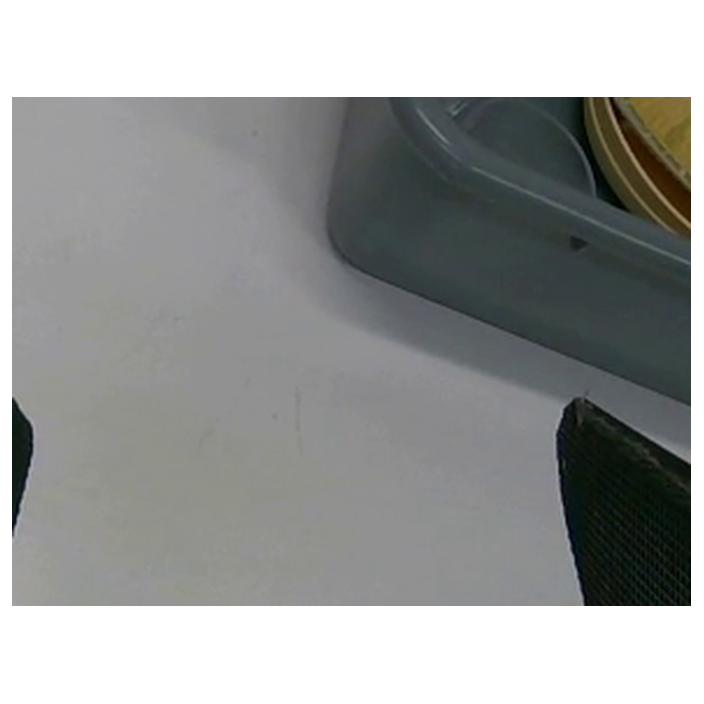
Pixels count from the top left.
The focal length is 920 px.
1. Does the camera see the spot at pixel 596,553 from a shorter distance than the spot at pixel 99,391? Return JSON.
{"estimate": true}
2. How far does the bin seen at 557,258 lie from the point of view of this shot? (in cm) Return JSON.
{"estimate_cm": 43.3}
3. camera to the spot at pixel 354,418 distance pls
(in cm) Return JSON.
{"estimate_cm": 46.9}
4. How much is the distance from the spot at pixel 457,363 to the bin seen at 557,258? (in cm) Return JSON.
{"estimate_cm": 10.2}
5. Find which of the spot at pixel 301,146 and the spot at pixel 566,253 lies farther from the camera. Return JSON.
{"estimate": "spot at pixel 301,146"}
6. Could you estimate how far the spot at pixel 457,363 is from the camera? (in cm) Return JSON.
{"estimate_cm": 51.3}
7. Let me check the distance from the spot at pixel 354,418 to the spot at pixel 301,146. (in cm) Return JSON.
{"estimate_cm": 16.3}
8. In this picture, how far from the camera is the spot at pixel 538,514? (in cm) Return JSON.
{"estimate_cm": 50.1}
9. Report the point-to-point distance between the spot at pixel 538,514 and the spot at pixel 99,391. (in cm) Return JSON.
{"estimate_cm": 24.3}
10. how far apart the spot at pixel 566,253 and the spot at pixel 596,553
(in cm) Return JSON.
{"estimate_cm": 31.7}
